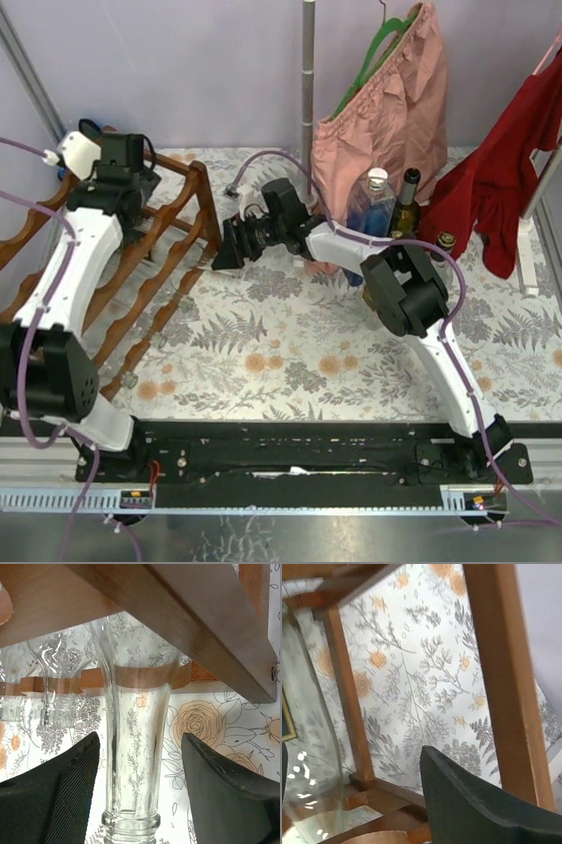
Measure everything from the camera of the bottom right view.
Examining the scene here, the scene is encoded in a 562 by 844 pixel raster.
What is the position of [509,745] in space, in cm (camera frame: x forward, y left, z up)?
(17.5, -4.1, -2.0)

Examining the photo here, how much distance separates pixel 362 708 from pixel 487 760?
8.19 inches

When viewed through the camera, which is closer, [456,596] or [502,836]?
[502,836]

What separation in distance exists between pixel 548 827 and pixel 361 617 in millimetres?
359

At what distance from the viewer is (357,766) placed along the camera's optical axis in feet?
1.19

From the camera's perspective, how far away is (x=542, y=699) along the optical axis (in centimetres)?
57.4

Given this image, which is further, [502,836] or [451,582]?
[451,582]

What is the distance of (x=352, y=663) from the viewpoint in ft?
1.26

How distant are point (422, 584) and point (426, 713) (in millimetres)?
166

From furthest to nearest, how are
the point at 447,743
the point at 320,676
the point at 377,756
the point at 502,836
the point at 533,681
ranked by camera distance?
the point at 447,743
the point at 377,756
the point at 320,676
the point at 533,681
the point at 502,836

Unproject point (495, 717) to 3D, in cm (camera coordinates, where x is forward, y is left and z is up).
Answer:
(18.0, -3.5, -0.7)

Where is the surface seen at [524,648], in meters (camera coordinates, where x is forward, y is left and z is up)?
(0.169, -0.046, 0.026)

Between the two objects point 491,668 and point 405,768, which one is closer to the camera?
point 491,668

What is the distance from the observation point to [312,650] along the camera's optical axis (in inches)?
14.09

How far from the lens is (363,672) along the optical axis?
0.39 meters

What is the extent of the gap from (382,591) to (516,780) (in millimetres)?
306

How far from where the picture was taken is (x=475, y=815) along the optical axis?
8.5 cm

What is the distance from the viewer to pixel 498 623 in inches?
6.59

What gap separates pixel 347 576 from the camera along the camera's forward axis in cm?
25.7

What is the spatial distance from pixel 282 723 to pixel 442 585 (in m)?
0.30

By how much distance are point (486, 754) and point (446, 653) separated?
15.4cm

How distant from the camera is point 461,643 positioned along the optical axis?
480mm

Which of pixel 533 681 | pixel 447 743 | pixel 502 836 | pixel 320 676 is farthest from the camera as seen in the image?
pixel 447 743
